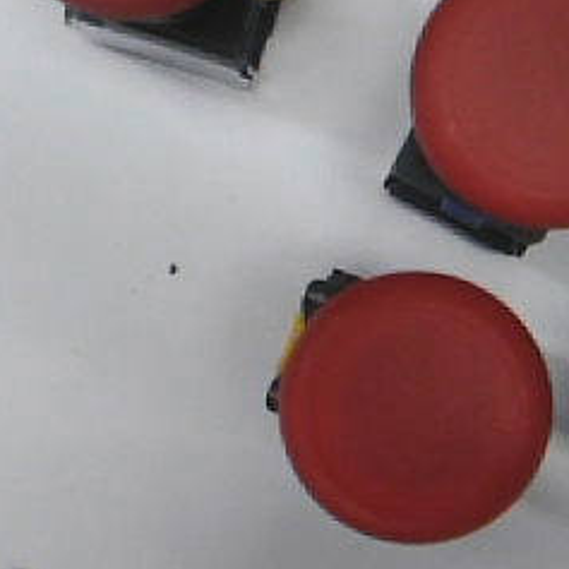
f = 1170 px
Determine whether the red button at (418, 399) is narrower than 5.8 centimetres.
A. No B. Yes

B. Yes

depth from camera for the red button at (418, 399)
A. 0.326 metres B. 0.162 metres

B. 0.162 metres

